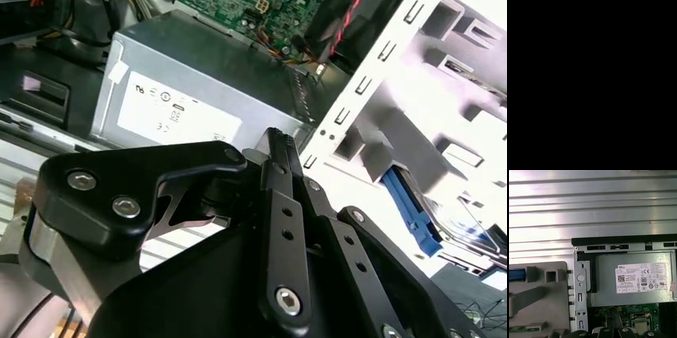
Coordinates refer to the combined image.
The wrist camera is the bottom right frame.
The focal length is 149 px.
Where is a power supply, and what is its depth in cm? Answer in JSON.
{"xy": [634, 282], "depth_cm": 22.2}
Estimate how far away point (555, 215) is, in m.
0.381
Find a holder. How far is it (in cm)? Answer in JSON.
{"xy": [529, 297], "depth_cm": 30.1}
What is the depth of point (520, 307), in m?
0.260
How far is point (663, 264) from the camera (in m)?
0.223
